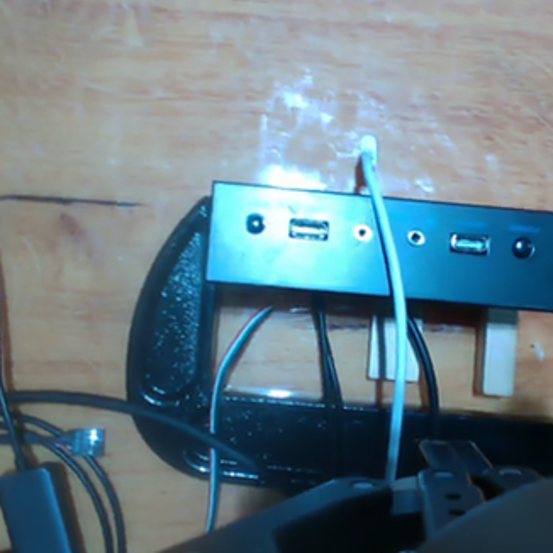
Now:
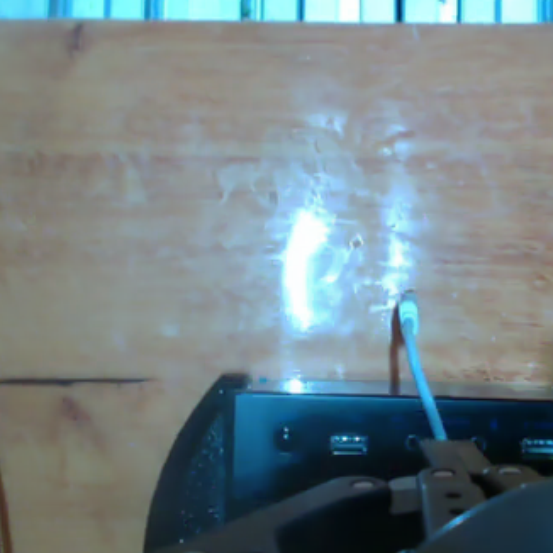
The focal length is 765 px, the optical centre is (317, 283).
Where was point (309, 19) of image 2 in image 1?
out of view
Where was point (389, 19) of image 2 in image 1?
out of view
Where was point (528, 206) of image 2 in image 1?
[481, 74]
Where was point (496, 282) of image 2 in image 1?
[449, 139]
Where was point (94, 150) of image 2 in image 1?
out of view
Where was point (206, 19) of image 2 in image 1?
out of view
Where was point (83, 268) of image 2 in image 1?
[86, 103]
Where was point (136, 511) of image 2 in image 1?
[122, 317]
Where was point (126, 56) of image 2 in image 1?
out of view
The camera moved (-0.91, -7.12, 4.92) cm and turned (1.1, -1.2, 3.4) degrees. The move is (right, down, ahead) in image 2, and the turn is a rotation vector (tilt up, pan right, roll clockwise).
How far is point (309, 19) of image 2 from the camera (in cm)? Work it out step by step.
Same point in image 1: out of view, so can't triangulate
Depth by eye ≈ 36.2 cm
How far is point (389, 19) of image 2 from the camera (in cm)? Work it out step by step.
Same point in image 1: out of view, so can't triangulate
Depth by eye ≈ 36.2 cm
